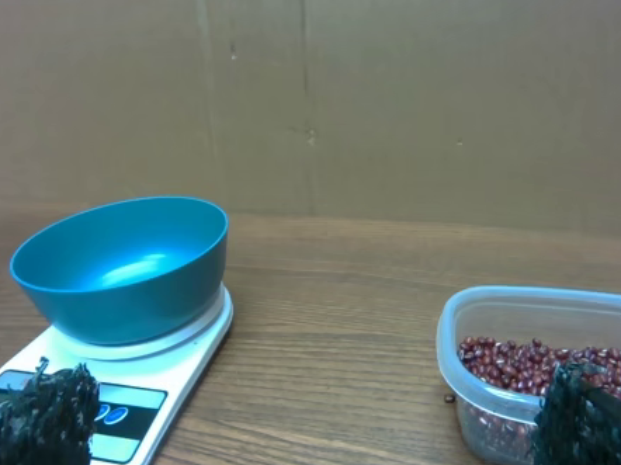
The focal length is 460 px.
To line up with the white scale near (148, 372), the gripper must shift left.
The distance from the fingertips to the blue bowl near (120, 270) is 0.395 m.
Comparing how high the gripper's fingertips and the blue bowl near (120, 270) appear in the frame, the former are lower.
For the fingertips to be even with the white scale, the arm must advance 0.192 m.
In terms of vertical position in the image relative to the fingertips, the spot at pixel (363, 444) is further down.
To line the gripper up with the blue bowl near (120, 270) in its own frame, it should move 0.198 m left and 0.148 m down.
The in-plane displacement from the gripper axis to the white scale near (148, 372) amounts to 0.132 m left and 0.169 m down.
